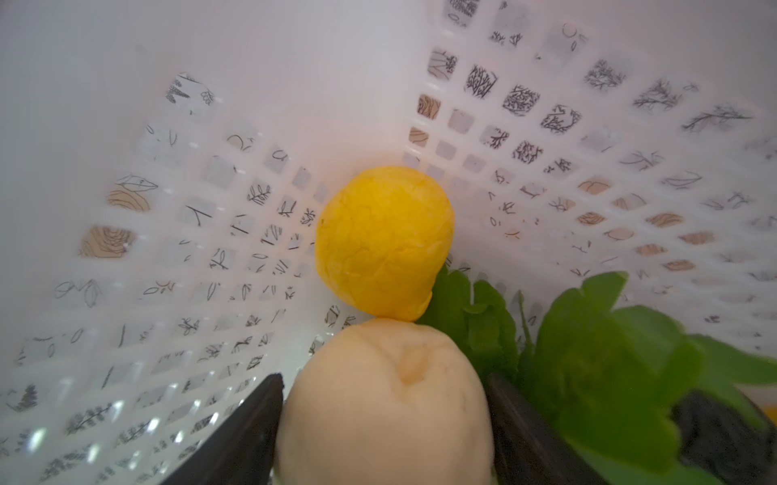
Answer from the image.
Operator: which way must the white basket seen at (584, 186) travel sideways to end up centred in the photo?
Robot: Left.
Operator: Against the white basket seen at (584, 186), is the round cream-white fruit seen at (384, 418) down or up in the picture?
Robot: Down.
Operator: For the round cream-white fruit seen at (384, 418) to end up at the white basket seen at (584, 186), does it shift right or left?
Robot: Right.
